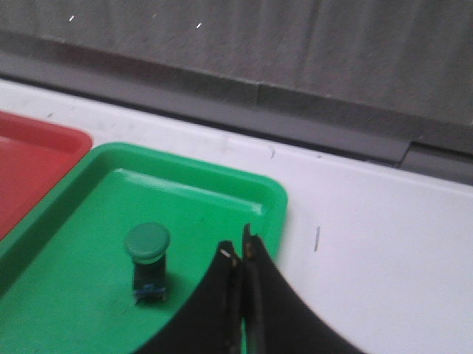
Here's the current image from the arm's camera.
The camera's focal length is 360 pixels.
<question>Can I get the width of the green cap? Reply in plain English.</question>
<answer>3.7 centimeters, roughly.</answer>
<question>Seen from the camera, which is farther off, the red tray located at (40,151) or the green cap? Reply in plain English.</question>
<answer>My answer is the red tray.</answer>
